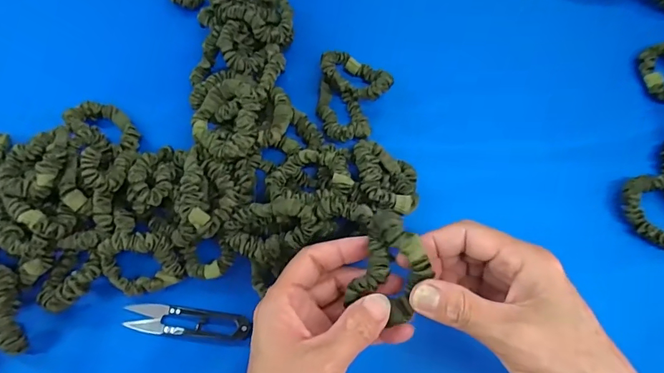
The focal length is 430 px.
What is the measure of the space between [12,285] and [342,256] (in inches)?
10.22

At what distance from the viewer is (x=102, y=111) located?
1.341 ft

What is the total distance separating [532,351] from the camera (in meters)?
0.224

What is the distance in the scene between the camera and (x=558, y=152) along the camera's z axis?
0.468 metres

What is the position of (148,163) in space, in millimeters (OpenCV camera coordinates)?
(-151, -19, 353)

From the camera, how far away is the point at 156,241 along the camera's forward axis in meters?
0.343

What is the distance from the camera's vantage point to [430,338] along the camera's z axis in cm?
36.1

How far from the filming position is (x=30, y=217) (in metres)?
0.329

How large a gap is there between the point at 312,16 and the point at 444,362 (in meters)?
0.518

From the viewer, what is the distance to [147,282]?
351 mm

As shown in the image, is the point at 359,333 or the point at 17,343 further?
the point at 17,343

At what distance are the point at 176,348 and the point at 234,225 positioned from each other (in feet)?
0.358

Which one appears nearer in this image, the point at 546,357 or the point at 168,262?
the point at 546,357

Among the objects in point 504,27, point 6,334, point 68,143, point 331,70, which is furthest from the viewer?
point 504,27

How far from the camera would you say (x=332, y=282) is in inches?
11.61

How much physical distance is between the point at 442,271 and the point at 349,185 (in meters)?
0.105

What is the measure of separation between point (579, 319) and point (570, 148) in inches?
11.03

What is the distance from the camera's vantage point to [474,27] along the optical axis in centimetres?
57.5

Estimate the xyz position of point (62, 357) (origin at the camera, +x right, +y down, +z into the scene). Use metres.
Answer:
(-0.217, 0.137, 0.345)

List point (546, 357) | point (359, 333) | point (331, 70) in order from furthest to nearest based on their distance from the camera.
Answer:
point (331, 70), point (359, 333), point (546, 357)

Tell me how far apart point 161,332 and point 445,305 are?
234 mm

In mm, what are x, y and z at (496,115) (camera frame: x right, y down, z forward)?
(203, -87, 530)

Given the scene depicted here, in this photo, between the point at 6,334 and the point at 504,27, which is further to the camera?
the point at 504,27
